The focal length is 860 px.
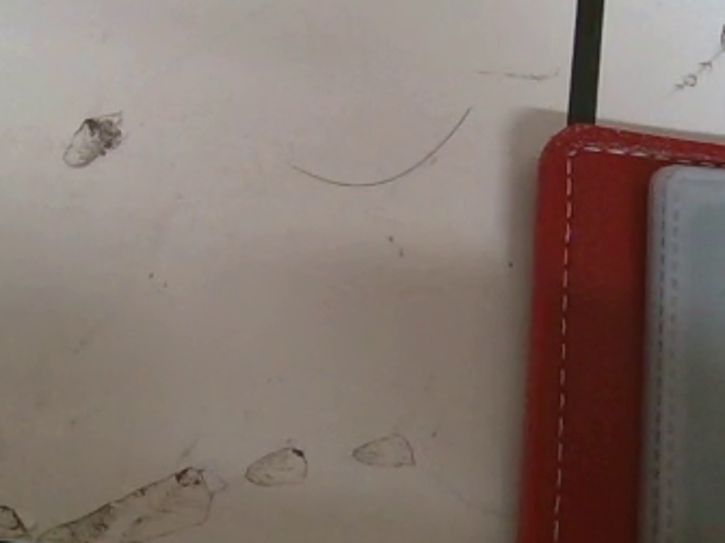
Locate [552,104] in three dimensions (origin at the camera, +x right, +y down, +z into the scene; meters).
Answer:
(0.025, -0.022, 0.117)

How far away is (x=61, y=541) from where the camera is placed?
9.6cm

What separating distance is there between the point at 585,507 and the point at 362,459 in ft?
0.09

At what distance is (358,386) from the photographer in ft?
0.34

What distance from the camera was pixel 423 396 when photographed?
4.17 inches

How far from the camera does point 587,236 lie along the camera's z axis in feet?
0.36

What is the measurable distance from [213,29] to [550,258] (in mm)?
53

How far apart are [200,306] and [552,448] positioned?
0.05 meters

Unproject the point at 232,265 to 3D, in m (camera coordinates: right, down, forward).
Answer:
(-0.016, -0.001, 0.105)

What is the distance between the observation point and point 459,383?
0.11 m

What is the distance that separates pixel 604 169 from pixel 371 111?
0.101 feet

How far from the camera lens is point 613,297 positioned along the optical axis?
0.11 meters

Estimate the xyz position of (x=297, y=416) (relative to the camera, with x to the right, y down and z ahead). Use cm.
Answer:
(-0.8, 1.7, 10.3)

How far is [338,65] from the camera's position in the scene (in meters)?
0.11

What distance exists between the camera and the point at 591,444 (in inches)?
4.10

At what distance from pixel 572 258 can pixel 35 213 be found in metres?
0.07

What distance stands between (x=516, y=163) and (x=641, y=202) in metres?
0.02

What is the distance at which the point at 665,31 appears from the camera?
12.2cm
